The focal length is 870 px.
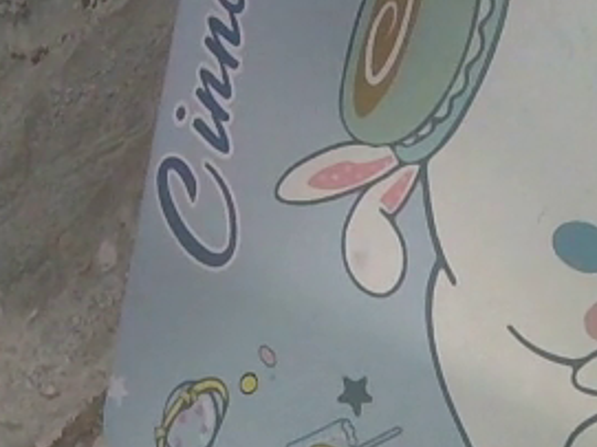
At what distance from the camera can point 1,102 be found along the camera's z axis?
35.5 cm

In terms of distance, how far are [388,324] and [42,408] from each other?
0.244 metres

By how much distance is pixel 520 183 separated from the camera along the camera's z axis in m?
0.104

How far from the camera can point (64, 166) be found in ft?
1.054

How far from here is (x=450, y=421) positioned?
0.110m

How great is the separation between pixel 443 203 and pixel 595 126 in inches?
0.90

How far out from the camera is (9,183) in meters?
0.349

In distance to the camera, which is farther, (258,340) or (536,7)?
(258,340)

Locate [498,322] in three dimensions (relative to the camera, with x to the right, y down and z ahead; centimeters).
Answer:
(2.5, 1.2, 10.5)

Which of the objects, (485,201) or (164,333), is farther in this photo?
(164,333)

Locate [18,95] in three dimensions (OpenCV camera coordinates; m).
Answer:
(-0.101, -0.045, 0.345)

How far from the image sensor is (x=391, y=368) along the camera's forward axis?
4.59 inches

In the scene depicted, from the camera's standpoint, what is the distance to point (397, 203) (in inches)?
4.61

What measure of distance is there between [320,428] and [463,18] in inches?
2.37

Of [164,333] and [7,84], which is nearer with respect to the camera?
[164,333]

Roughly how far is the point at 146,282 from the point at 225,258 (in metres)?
0.020

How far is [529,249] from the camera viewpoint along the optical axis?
0.337 ft

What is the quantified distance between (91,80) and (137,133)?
1.27 inches

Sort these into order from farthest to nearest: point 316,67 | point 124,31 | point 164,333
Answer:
point 124,31, point 164,333, point 316,67

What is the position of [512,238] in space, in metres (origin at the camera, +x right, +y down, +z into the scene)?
(0.026, 0.002, 0.104)

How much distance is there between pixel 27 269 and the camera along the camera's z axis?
1.113 ft

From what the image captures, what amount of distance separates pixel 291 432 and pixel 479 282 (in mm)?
40

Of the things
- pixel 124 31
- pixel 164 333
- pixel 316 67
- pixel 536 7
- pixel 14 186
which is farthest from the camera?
pixel 14 186
